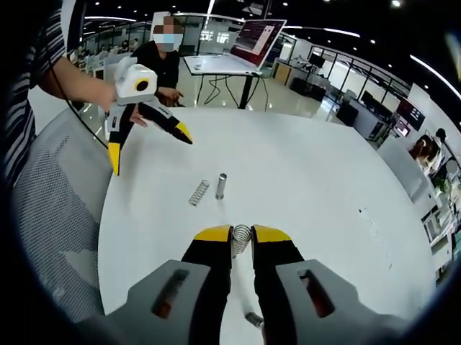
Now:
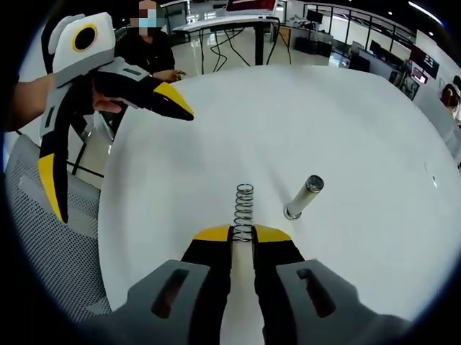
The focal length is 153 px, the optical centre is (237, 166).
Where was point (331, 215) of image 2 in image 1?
[245, 207]
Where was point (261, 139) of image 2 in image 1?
[220, 162]
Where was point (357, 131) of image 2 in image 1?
[291, 169]
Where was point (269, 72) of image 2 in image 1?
[249, 118]
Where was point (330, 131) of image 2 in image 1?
[267, 166]
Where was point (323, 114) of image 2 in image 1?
[269, 155]
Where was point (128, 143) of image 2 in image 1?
[141, 143]
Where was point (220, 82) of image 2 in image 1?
[209, 118]
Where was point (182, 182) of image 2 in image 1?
[172, 174]
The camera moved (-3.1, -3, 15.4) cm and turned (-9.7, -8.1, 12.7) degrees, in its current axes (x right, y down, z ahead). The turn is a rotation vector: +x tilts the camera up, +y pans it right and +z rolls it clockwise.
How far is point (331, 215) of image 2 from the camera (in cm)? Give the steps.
Match in image 1: (245, 207)
Lens distortion: too large to triangulate
Estimated depth ~ 13.0 cm
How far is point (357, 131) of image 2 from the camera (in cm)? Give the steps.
Match in image 1: (291, 169)
Lens distortion: too large to triangulate
Estimated depth ~ 21.3 cm
